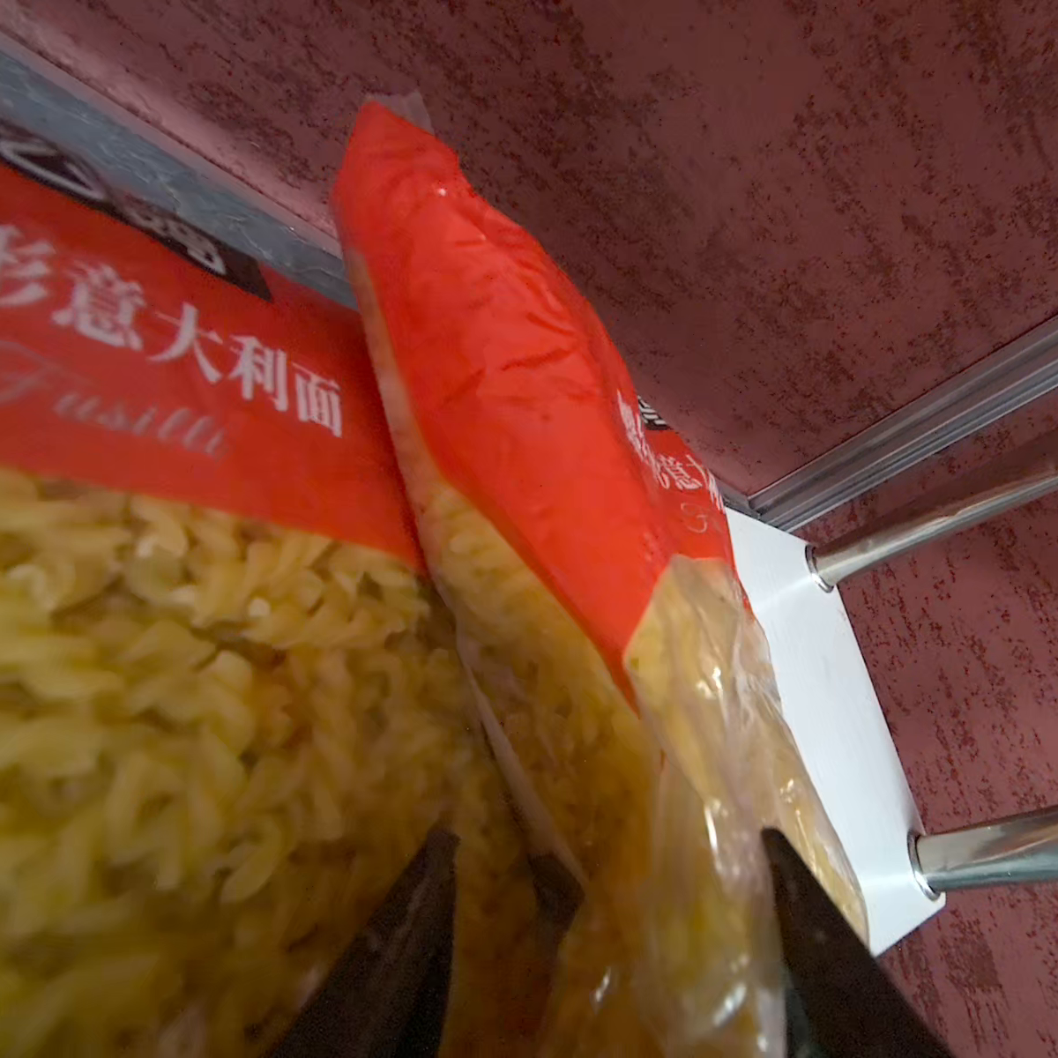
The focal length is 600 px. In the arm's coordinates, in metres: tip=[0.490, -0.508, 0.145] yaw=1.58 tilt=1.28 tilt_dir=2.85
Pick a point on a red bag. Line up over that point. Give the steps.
Red bag: pixel (541, 383)
Spot straight below the gripper: (599, 870)
Error right in the picture ≈ -0.033 m
Error up in the picture ≈ 0.067 m
Picture right, in the arm's axes = (cos(yaw), sin(yaw)) = (cos(1.58), sin(1.58)) = (-0.009, 1.000)
Picture up, in the arm's axes = (-sin(yaw), cos(yaw)) = (-1.000, -0.009)
Move = error right · picture right + error up · picture up = -0.033 · (-0.009, 1.000) + 0.067 · (-1.000, -0.009) = (-0.067, -0.034) m
Target = tip + move = (0.490, -0.508) + (-0.067, -0.034) = (0.423, -0.542) m
Distance to move = √((-0.067)² + (-0.034)²) = 0.075 m
Lined up before the move (within 0.02 m)? 0.075 ≥ 0.02, so no
